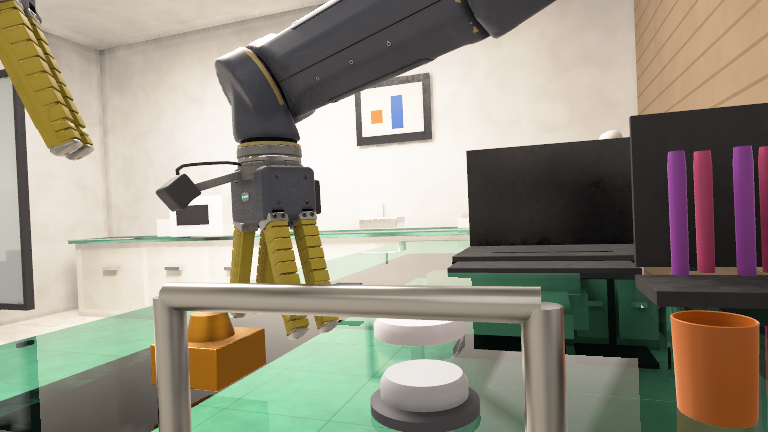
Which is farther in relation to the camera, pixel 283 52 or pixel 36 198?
pixel 36 198

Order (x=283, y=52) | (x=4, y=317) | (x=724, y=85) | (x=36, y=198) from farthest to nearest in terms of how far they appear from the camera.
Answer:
1. (x=36, y=198)
2. (x=4, y=317)
3. (x=724, y=85)
4. (x=283, y=52)

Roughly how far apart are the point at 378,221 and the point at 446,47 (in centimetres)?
361.6

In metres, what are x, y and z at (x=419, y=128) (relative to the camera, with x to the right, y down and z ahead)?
(0.339, -0.835, 4.408)

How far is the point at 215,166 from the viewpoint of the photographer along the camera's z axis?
524.5cm

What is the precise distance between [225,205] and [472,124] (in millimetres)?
2439

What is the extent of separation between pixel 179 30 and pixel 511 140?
393.6 cm

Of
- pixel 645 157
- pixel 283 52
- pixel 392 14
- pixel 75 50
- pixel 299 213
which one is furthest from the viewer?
pixel 75 50

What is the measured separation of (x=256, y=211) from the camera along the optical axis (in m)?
0.429

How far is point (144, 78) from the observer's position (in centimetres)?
555.3

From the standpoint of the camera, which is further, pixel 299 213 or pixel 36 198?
pixel 36 198

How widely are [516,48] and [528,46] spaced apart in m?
0.103

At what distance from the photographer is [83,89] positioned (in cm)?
556.0

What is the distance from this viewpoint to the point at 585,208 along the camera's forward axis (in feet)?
6.717

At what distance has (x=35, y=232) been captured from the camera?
16.323 ft

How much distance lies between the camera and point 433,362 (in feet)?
1.656

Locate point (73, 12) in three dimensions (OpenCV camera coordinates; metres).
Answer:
(-3.174, -2.080, 4.721)

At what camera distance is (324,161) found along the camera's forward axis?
15.733 ft

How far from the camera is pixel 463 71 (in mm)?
4304

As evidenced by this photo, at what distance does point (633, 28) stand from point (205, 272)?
4.349 meters

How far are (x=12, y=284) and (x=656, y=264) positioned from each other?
4652 mm

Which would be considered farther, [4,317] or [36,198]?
[36,198]

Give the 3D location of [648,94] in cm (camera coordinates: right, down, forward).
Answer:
(179.7, -82.6, 313.8)
